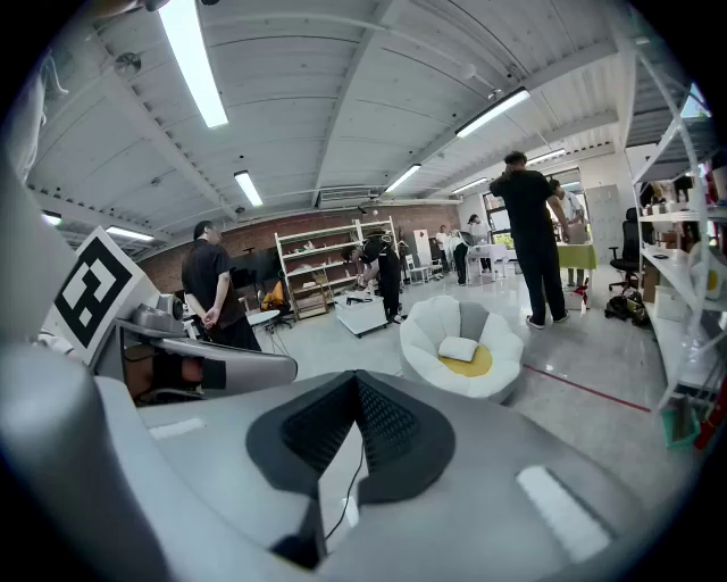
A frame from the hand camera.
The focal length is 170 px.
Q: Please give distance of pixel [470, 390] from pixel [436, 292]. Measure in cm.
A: approx 295 centimeters
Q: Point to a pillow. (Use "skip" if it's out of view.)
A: [457, 349]
